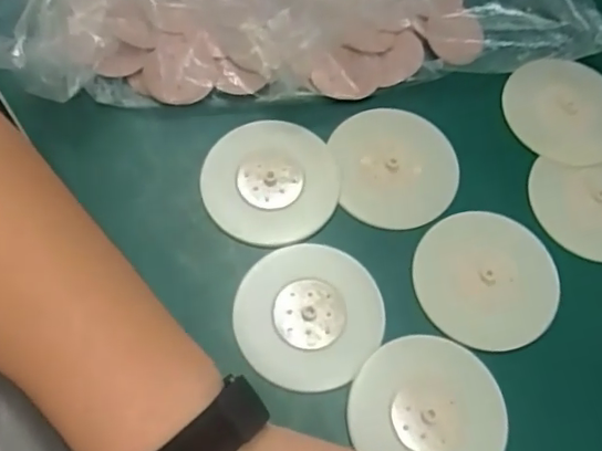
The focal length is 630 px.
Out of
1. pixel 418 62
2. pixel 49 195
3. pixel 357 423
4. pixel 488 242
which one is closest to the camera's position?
pixel 49 195

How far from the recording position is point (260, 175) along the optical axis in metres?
0.391

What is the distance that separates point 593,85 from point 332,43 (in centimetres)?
18.0

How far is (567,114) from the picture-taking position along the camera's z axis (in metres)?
0.421

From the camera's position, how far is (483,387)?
0.347 meters

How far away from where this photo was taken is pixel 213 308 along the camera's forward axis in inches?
14.20

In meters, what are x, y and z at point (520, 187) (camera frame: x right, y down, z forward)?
(0.143, -0.025, 0.408)

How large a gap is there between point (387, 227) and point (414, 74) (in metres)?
0.111

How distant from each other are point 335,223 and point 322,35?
0.122 m

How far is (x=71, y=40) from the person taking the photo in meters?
0.386

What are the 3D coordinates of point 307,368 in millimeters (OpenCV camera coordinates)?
(3, 80, 350)

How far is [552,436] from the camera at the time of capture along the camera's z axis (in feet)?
1.341

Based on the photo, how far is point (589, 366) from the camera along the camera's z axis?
0.405 meters

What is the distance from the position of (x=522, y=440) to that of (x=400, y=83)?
0.251 meters

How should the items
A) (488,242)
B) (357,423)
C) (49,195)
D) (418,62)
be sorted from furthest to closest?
(418,62)
(488,242)
(357,423)
(49,195)

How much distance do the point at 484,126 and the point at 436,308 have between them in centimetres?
13.3

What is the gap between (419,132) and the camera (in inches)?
16.05

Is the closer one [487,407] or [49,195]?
[49,195]

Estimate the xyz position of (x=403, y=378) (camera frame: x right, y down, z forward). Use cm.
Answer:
(5.7, 8.5, 34.8)

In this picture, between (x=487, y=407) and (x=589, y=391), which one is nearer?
(x=487, y=407)

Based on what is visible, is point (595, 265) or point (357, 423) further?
point (595, 265)

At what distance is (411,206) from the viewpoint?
0.393 meters

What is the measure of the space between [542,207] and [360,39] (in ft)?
0.531
